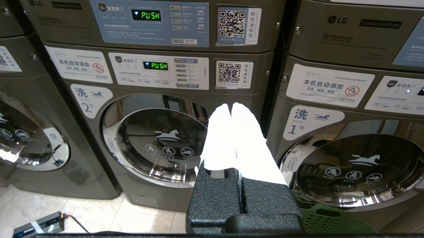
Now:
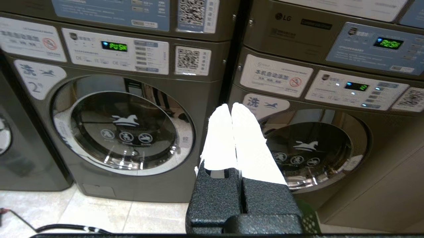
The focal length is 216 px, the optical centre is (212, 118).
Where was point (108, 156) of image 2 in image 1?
[153, 168]
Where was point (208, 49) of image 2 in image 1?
[250, 61]
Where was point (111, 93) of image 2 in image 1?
[153, 110]
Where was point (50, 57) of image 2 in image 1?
[99, 80]
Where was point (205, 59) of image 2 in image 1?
[247, 71]
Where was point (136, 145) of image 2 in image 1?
[178, 159]
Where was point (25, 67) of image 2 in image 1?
[78, 90]
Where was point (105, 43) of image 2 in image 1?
[147, 63]
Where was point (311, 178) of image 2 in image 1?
[371, 195]
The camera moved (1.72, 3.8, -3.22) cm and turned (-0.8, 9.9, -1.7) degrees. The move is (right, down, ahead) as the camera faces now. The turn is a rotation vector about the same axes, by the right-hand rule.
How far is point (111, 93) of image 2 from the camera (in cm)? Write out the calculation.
In image 1: (153, 110)
Lens distortion: small
Without the rotation = (153, 110) rotated by (0.8, -9.9, 1.7) degrees = (111, 104)
Shift in y = 104 − 93 = 11 px
Pixels from centre = 104 − 118 = -14 px
Depth = (focal length × move down − pixels from centre × move ahead) ÷ shift = (216 × 3.8 − (-14) × (-3.22)) ÷ 11 = (820.8 − 45.08) ÷ 11 = 775.72 ÷ 11 = 70.5 cm
